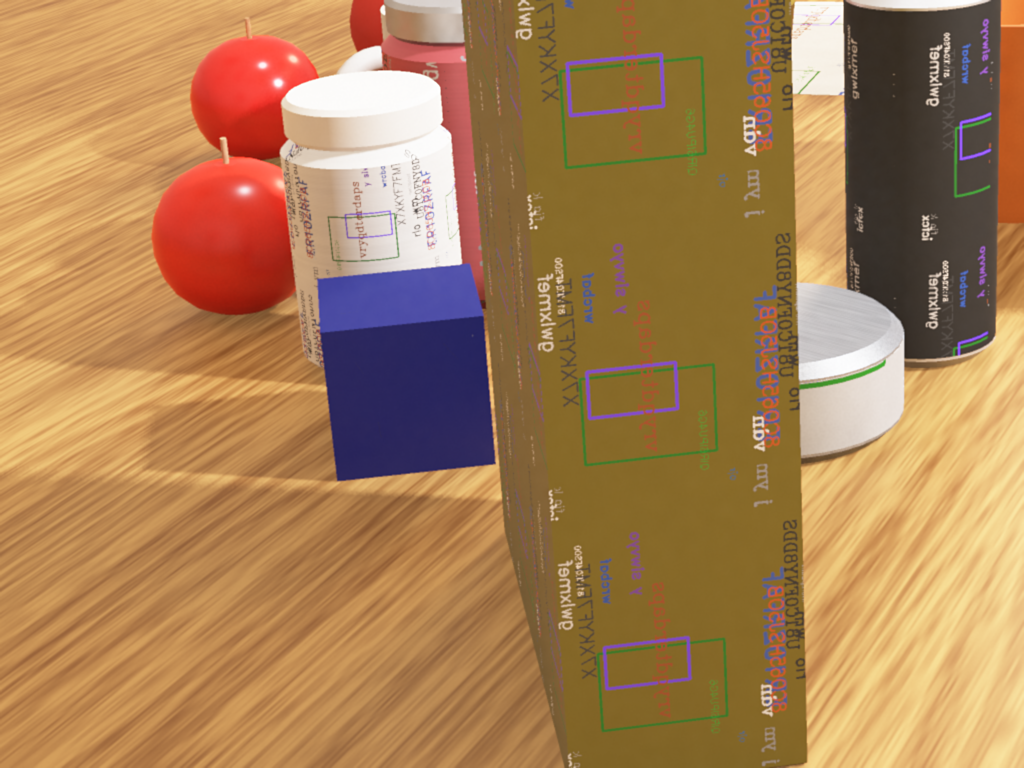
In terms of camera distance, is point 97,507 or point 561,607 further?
point 97,507

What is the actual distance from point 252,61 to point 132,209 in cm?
9.5

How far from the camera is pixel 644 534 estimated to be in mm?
492

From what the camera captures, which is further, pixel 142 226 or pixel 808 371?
pixel 142 226

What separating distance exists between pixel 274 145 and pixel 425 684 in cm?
51.5

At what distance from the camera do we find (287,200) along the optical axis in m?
0.76

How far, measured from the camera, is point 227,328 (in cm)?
83.7

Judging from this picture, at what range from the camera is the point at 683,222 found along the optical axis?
0.46 metres

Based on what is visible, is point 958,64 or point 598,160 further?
point 958,64

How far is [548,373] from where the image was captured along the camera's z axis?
47.4 centimetres

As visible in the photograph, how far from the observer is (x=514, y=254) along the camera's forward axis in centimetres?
50.7

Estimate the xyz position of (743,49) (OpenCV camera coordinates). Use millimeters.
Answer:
(49, -72, 451)

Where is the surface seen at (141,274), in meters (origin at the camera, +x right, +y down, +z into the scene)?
(-0.159, -0.047, 0.906)

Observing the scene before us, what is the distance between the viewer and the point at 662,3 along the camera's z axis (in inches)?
17.53

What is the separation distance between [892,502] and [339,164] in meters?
0.23

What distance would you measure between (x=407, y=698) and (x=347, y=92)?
27.0 cm

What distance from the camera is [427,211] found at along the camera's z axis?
75.1 centimetres
